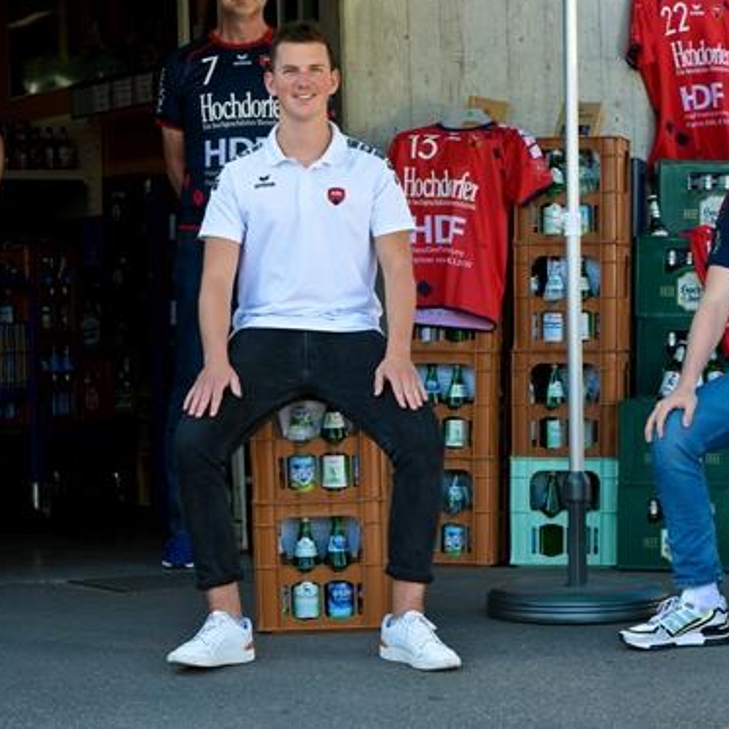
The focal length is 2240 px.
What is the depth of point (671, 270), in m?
8.70
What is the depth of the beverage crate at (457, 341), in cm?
871.9
